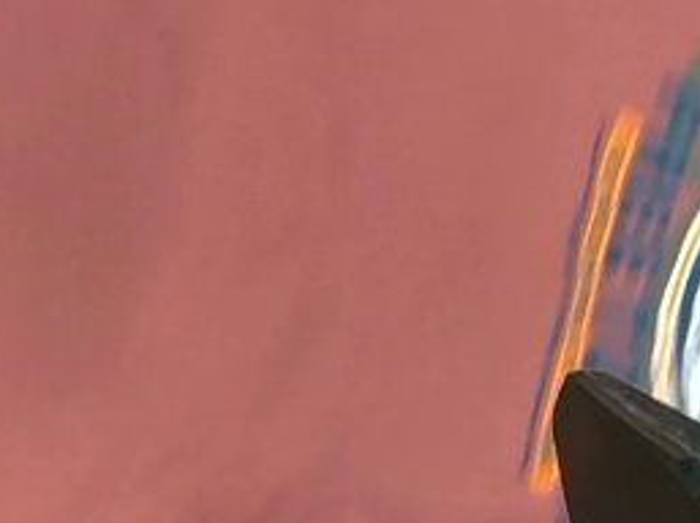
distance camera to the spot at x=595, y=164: 42 centimeters
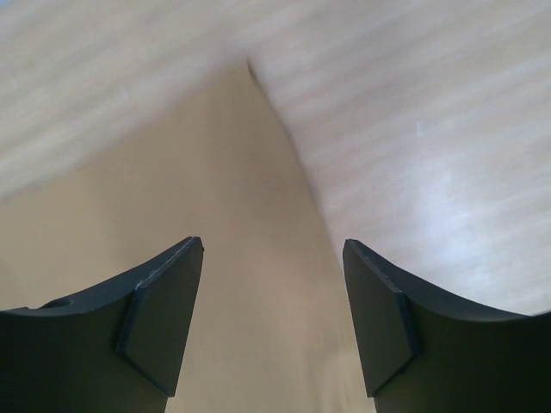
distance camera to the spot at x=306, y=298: 25 centimeters
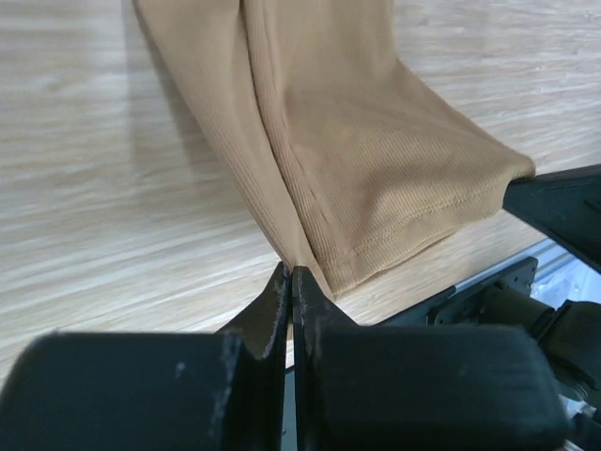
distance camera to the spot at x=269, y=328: 8 centimeters
